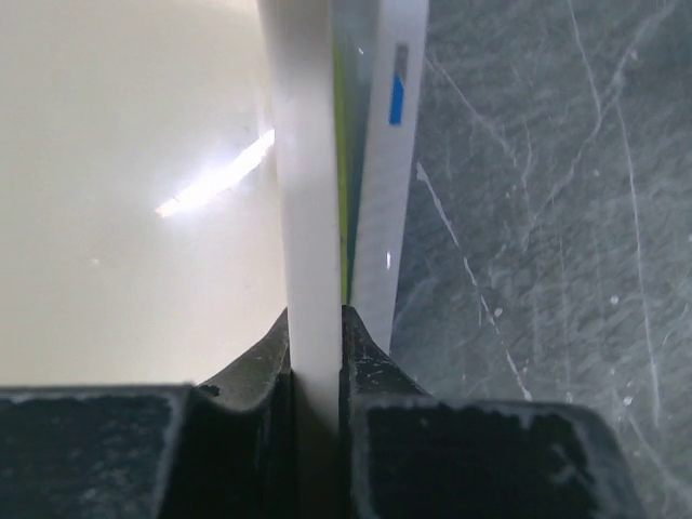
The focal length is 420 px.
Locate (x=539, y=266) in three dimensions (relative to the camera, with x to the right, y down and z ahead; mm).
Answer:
(195, 4, 423)

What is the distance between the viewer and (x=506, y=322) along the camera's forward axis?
1.368ft

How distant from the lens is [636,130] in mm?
436

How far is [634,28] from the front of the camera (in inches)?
17.91

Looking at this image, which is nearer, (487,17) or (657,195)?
(657,195)

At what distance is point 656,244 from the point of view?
0.415 m

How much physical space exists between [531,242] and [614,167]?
11.9 cm

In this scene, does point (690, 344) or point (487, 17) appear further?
point (487, 17)

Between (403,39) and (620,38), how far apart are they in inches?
15.62

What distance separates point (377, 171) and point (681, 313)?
37.4 centimetres

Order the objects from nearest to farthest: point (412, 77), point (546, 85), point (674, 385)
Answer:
point (412, 77), point (674, 385), point (546, 85)

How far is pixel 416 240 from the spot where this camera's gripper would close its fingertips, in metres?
0.302

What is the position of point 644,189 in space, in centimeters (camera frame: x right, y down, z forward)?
(30.5, -7.4, 42.5)

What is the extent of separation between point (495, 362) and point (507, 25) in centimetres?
37.0

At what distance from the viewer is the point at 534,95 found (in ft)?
1.487

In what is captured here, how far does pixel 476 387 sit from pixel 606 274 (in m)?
0.412

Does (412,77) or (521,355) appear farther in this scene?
(521,355)

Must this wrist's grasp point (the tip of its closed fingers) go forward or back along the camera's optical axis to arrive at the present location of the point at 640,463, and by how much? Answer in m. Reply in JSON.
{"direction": "back", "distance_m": 0.119}

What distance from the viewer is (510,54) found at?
1.521ft

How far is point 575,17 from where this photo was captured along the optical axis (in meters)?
0.463

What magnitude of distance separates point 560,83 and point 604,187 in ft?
0.404

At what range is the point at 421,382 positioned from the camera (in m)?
0.087

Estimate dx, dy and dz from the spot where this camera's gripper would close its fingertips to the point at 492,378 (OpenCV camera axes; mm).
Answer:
(142, 95, 261)

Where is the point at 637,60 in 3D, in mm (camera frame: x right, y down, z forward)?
(314, -217, 449)

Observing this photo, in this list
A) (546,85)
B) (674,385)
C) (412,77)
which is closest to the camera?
(412,77)

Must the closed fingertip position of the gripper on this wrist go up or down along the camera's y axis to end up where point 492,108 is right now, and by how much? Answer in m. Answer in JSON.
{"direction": "up", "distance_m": 0.185}

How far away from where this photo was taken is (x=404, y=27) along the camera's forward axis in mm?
198
